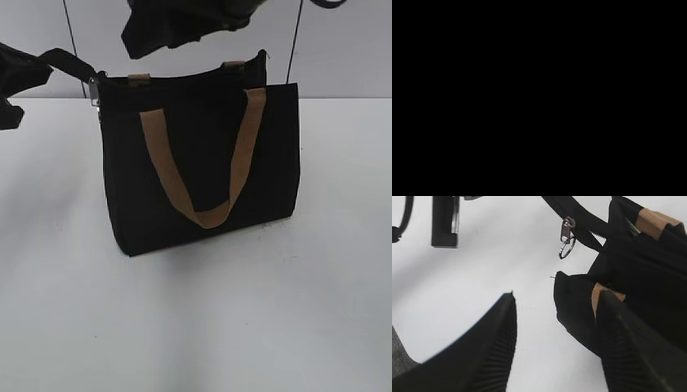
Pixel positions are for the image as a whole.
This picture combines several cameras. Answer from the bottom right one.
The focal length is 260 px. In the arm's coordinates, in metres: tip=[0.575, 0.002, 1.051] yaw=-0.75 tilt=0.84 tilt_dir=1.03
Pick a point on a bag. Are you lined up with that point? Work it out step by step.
Bag: pixel (666, 278)
Where the gripper would land if lowered straight down: (597, 349)
Offset right in the picture ≈ 0.069 m
Offset up in the picture ≈ 0.041 m
Picture right, in the arm's axes = (cos(yaw), sin(yaw)) = (cos(-0.75), sin(-0.75)) = (0.732, -0.682)
Picture up, in the arm's axes = (-sin(yaw), cos(yaw)) = (0.682, 0.732)
Move = offset right × picture right + offset up × picture up = 0.069 × (0.732, -0.682) + 0.041 × (0.682, 0.732) = (0.078, -0.017) m
New position = tip + move = (0.575, 0.002) + (0.078, -0.017) = (0.653, -0.015) m
Length of the move = √(0.078² + (-0.017)²) = 0.080 m
Lined up (within 0.02 m)? 0.080 ≥ 0.02, so no
